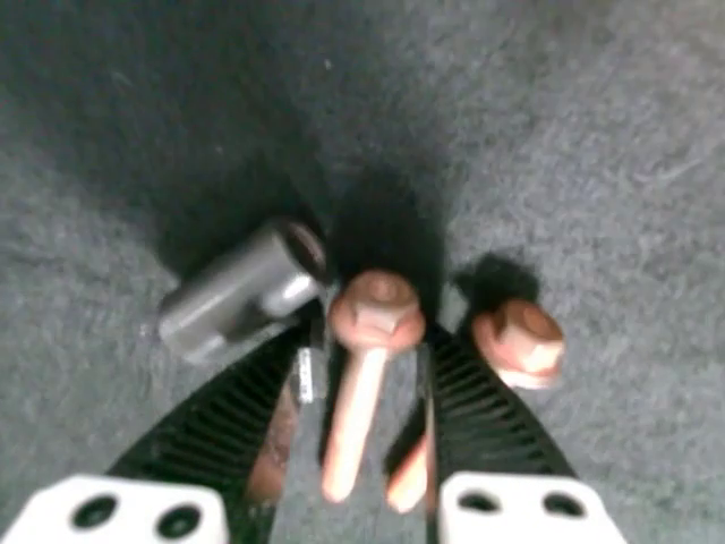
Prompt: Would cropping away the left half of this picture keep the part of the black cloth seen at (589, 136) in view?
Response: yes

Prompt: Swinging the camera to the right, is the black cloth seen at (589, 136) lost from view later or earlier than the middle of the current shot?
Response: later

